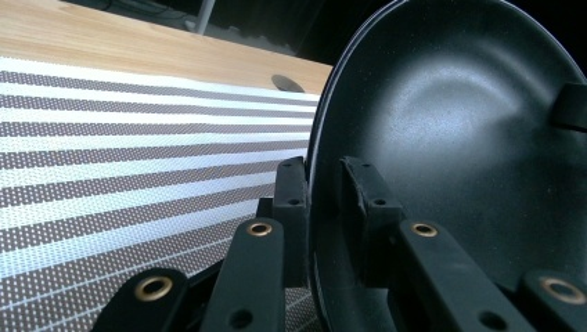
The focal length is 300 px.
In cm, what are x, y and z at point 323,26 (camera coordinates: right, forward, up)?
(13.4, 134.5, 62.9)

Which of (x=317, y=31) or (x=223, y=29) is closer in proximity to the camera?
(x=317, y=31)

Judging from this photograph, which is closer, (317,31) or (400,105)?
(400,105)

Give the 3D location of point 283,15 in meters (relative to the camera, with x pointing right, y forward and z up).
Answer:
(-0.079, 2.257, 1.139)

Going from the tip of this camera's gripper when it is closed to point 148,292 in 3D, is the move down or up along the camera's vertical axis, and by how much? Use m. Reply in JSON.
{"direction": "down", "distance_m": 0.017}

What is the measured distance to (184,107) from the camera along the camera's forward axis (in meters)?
0.247

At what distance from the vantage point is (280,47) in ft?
8.003

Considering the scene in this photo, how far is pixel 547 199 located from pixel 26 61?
0.333 m

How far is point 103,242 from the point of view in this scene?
0.144 m

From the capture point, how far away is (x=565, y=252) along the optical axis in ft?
0.540

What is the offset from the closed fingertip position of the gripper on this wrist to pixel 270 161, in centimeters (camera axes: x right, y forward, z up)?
(-3.0, 14.4, 1.1)

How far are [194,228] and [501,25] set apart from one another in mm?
205

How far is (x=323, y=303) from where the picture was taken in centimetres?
9.1

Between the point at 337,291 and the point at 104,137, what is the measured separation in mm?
169

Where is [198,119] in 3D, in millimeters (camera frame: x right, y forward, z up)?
(-77, 245, 38)

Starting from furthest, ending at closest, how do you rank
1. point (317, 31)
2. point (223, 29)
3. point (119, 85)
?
point (223, 29) > point (317, 31) > point (119, 85)

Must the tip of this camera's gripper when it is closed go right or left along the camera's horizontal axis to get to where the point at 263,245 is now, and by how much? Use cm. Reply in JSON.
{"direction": "left", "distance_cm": 1.7}

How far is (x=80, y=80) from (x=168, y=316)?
21.9cm

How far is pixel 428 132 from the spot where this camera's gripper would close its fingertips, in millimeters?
80

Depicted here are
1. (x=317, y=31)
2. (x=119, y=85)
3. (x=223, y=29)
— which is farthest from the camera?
(x=223, y=29)

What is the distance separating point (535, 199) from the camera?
0.170 m

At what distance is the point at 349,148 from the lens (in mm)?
130

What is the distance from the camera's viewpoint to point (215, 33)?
1.961 meters

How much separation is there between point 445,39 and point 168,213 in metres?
0.180

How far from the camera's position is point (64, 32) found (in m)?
0.232

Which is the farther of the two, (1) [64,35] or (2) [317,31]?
(2) [317,31]

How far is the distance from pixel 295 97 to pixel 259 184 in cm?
17.3
